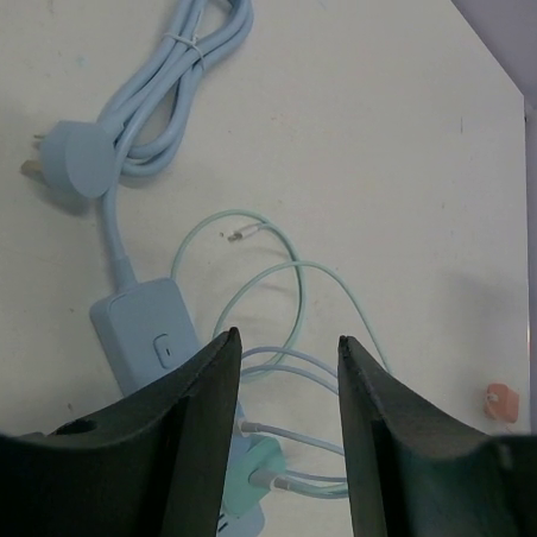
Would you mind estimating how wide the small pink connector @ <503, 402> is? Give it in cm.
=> 4.5 centimeters
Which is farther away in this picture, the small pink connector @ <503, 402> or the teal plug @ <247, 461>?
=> The small pink connector
